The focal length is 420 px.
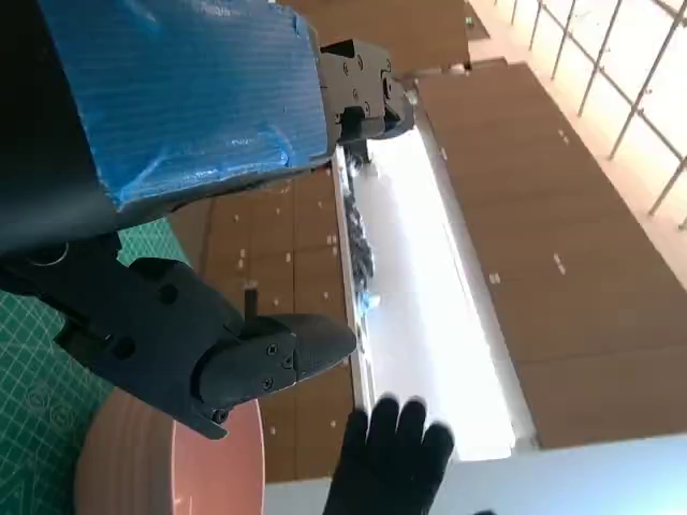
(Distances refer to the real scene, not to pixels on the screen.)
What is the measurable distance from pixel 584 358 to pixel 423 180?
158.2cm

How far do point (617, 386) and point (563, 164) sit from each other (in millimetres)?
1388

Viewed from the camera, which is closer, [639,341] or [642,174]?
[639,341]

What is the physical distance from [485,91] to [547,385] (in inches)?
87.60

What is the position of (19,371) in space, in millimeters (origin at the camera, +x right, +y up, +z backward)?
(-193, -67, -249)

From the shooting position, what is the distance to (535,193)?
243.4 cm

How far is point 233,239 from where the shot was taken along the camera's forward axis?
240.9 cm

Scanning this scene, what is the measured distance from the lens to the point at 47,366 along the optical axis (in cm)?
27.1

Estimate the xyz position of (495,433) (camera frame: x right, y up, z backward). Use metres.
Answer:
(0.706, -0.800, -1.925)

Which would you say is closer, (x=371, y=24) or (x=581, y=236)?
(x=581, y=236)

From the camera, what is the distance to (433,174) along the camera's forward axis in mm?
2910

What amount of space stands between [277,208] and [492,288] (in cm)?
129.7

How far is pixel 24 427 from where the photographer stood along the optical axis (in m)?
0.246

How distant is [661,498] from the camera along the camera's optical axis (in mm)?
822

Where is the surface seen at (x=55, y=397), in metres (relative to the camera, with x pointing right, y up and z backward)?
(-0.188, -0.090, -0.274)

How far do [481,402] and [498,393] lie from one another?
9.7cm

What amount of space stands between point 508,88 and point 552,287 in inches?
68.96

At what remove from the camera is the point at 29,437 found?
0.820ft

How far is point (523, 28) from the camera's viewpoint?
3.769 metres

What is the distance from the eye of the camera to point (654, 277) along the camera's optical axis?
2007 millimetres

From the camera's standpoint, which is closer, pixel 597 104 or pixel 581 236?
pixel 581 236
